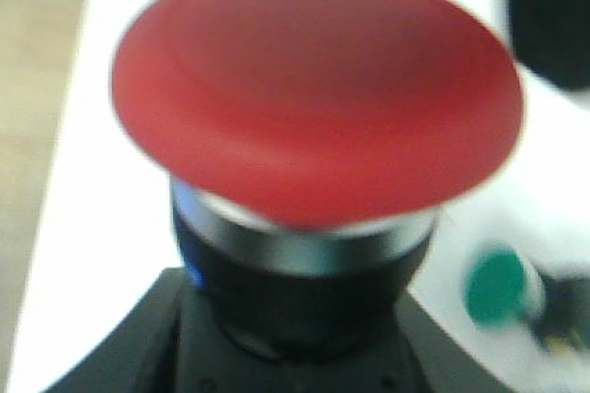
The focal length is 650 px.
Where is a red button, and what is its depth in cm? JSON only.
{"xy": [321, 96], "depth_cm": 7.2}
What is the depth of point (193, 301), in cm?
9.6
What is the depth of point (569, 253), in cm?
32.4
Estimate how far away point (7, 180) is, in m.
1.101
